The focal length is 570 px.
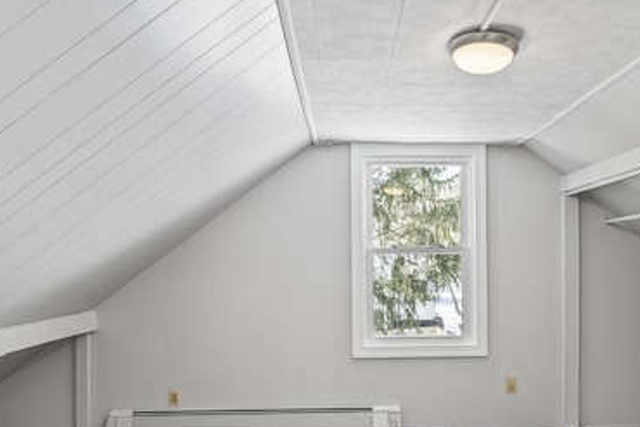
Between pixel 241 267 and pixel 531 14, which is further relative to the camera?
pixel 241 267

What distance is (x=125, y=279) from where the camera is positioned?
414 cm

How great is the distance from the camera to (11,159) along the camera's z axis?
1744 millimetres

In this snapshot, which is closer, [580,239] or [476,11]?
[476,11]

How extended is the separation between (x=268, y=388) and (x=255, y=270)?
2.88 ft

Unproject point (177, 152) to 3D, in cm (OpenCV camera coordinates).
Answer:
(-62, -26, 261)

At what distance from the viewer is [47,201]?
7.04 ft

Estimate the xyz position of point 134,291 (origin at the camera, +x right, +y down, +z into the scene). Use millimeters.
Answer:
(-1353, 582, 4275)

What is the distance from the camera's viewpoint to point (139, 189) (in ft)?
8.76

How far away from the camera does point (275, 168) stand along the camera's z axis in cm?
428

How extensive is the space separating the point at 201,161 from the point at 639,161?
2.37 meters

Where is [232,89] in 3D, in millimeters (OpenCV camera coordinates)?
(-345, -494, 2398)

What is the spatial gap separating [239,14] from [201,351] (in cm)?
291

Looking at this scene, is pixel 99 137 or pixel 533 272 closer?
pixel 99 137

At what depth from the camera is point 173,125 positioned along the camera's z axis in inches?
91.2

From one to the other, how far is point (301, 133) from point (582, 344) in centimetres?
258

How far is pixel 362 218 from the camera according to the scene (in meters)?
4.31

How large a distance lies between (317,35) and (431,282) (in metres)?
2.52

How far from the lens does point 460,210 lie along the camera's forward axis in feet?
14.4

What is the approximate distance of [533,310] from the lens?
13.7 ft

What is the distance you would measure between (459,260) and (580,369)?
1218 millimetres
